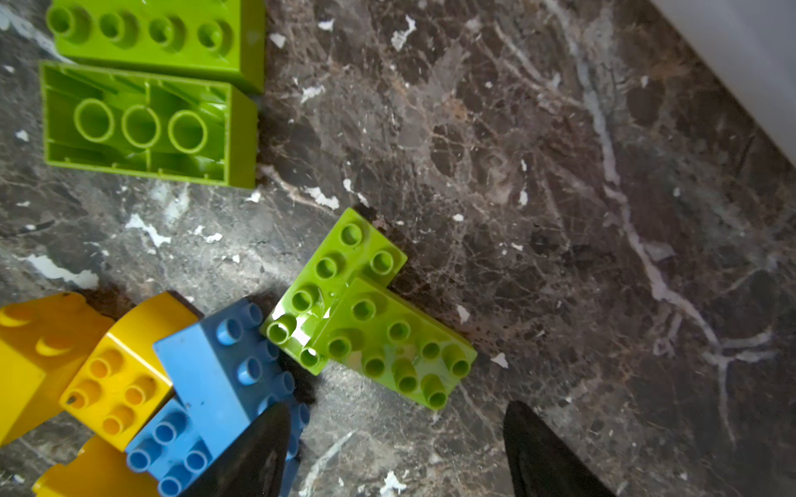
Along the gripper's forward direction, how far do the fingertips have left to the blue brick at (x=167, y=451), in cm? 0.9
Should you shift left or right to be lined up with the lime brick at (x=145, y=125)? left
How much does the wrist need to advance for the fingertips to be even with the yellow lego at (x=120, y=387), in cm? 1.8
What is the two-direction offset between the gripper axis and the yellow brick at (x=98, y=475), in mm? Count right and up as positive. [-124, -41]
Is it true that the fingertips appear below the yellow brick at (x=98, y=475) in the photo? No.
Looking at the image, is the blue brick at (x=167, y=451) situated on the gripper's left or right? left
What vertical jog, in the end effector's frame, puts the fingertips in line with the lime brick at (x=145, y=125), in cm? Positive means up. 8.2
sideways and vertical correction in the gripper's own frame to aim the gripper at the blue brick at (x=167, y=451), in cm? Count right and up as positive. [-9.3, -3.2]
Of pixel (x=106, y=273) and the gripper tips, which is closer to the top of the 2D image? Pixel (x=106, y=273).
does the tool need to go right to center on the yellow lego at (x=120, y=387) No.
